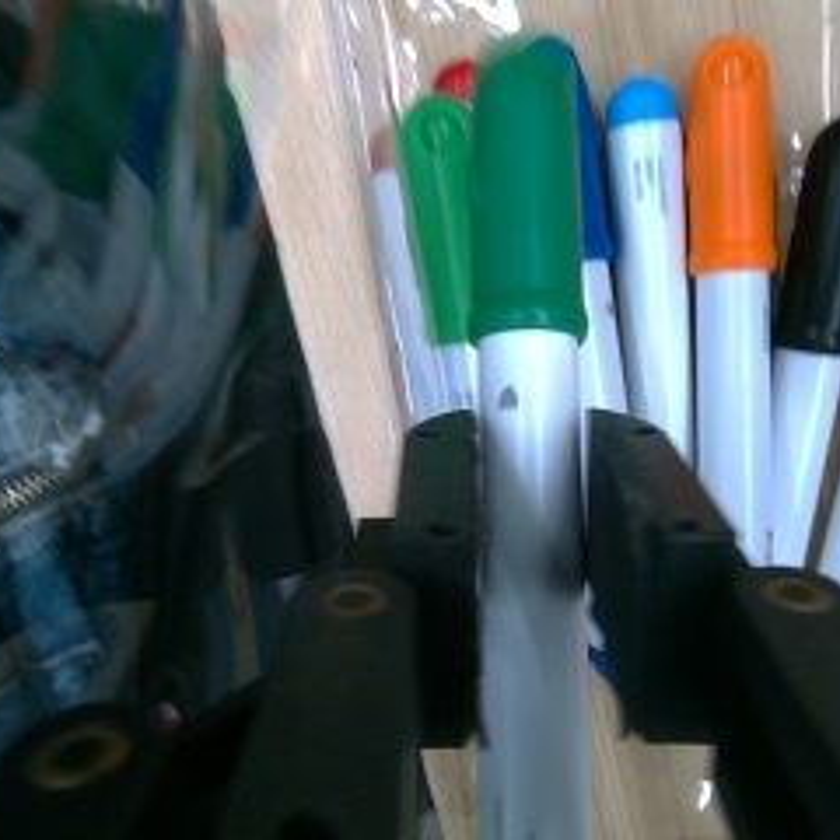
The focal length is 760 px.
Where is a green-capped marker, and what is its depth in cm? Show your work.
Position in the image: (523, 180)
Edge pixels: (473, 195), (574, 191)
Size in pixels = sqrt((574 - 473)^2 + (195 - 191)^2) = 101 px
Real size: about 1.6 cm
Distance from the camera = focal length * real size / size in pixels = 760 * 1.6 / 101 = 12.0 cm
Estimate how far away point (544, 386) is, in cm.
11.1
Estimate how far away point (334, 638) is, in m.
0.068
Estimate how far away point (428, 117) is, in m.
0.145
